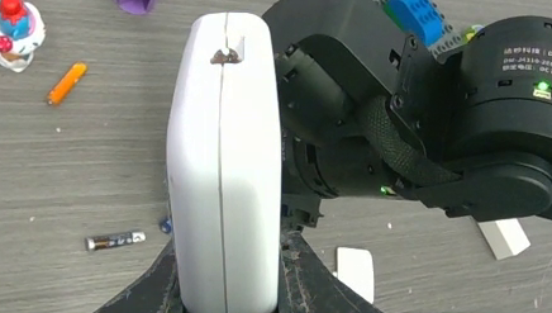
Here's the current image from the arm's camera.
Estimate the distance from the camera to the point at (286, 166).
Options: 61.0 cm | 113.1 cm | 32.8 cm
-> 32.8 cm
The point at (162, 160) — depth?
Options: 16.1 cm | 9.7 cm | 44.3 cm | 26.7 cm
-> 44.3 cm
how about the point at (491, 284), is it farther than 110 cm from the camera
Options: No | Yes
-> No
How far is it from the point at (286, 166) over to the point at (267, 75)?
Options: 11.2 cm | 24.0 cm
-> 24.0 cm
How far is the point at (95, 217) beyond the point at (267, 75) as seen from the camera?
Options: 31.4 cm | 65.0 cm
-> 31.4 cm
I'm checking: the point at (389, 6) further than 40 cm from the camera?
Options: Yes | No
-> Yes
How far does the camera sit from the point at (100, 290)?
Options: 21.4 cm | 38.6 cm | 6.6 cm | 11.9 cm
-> 38.6 cm
